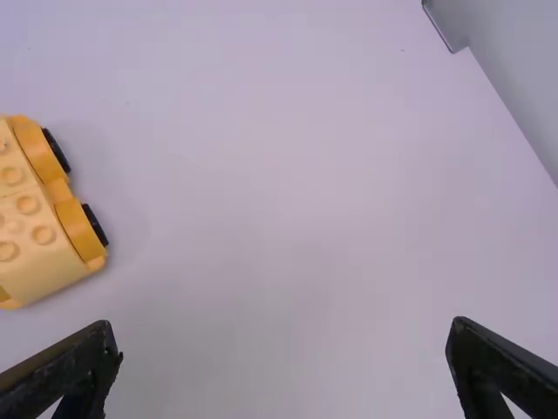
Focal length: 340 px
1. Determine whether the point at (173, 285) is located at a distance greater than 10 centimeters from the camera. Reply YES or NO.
YES
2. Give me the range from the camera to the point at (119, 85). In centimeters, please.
Approximately 22.4 centimeters.
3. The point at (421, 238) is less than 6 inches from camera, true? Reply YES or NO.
NO
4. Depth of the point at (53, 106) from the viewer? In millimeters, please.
About 207 millimeters from the camera.
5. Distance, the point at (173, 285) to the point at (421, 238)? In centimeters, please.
Estimated: 20.1 centimeters.
